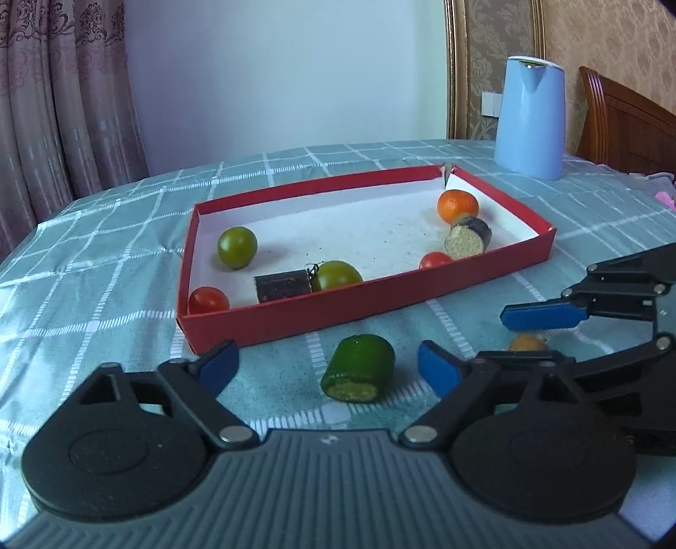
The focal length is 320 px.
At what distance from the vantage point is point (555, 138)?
1.430ft

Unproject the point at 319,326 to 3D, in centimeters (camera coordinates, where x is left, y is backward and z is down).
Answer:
(0.7, -19.7, 3.7)

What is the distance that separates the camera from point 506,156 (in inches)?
20.02

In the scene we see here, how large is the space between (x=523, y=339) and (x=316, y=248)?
0.611 feet

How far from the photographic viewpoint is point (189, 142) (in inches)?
43.42

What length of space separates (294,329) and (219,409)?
122 mm

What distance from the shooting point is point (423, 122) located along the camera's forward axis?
105.0 cm

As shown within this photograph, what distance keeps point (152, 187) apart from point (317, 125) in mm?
737

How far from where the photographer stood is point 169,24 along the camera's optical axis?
81.6cm

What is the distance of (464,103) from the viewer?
902 millimetres

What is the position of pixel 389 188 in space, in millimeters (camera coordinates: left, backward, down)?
(-72, -368, -95)

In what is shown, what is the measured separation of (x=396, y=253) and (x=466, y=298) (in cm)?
7.6

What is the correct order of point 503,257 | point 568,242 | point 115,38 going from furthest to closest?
point 115,38
point 568,242
point 503,257

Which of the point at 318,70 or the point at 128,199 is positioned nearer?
the point at 128,199

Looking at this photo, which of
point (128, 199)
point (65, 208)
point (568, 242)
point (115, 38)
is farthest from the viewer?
point (115, 38)

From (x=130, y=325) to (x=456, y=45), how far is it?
1.133m

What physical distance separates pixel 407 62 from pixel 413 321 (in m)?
1.085

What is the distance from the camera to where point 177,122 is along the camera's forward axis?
1054 mm

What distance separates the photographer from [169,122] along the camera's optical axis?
3.443 ft

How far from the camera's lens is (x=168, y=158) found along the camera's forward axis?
1.135 metres

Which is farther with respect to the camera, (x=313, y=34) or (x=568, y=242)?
(x=313, y=34)

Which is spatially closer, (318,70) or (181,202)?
(181,202)

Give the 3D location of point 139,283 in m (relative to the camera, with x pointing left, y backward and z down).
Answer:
(0.174, -0.250, 0.014)
